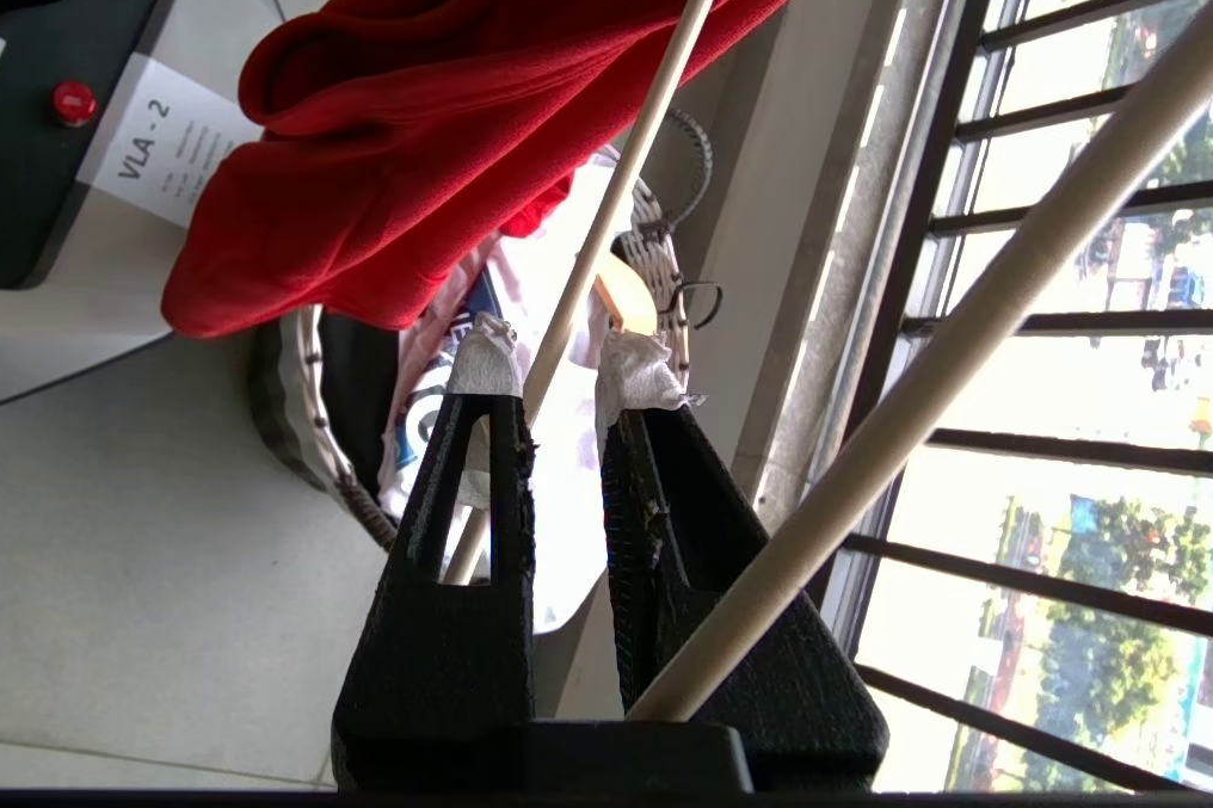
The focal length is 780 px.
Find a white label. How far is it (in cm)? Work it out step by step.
Location: (173, 129)
Edge pixels: (142, 208), (200, 85)
Apparent size = √((200 - 142)² + (208 - 85)²) = 136 px
Actual size ≈ 10.1 cm
Distance from the camera = focal length × actual size / apparent size = 780 × 10.1 / 136 = 57.9 cm
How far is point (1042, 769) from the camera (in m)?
0.819
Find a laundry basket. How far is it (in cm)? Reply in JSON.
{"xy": [322, 356], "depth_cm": 55.3}
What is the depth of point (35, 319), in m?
0.515
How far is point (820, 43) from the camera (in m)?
1.080
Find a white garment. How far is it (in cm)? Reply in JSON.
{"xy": [518, 287], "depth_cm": 58.4}
